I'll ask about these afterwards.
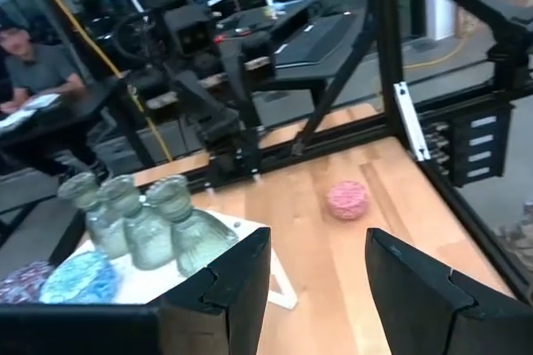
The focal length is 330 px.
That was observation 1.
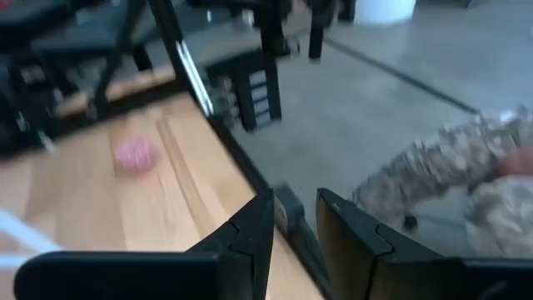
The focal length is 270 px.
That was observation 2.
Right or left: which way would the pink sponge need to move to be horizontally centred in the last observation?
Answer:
Right.
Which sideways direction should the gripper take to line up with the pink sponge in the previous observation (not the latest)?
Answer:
Right.
